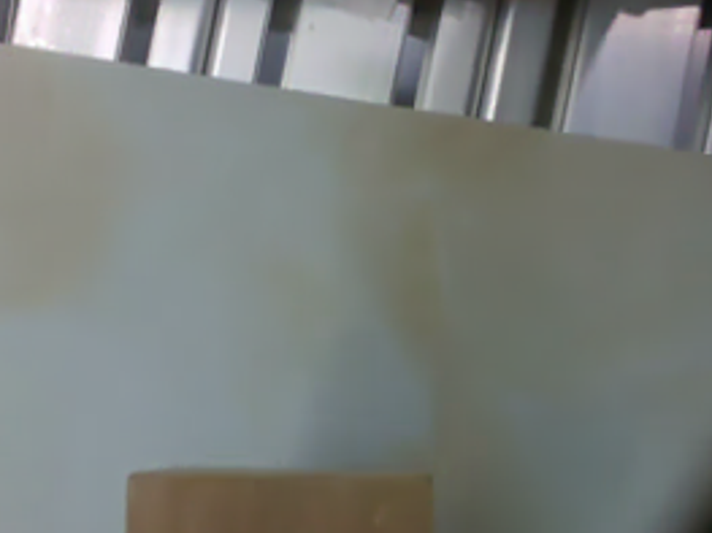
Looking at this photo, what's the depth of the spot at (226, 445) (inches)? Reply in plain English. Along the camera's viewing axis, the spot at (226, 445) is 13.5 inches out.
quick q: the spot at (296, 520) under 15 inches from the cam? yes
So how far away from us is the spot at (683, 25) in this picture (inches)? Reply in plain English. In this image, the depth of the spot at (683, 25) is roughly 13.8 inches.
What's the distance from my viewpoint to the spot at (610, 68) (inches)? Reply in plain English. The spot at (610, 68) lies at roughly 13.8 inches from the camera.
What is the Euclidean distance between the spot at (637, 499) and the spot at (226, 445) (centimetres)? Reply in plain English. The distance separating the spot at (637, 499) and the spot at (226, 445) is roughly 11.5 centimetres.
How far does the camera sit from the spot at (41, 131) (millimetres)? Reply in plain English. The camera sees the spot at (41, 131) at a depth of 347 millimetres.
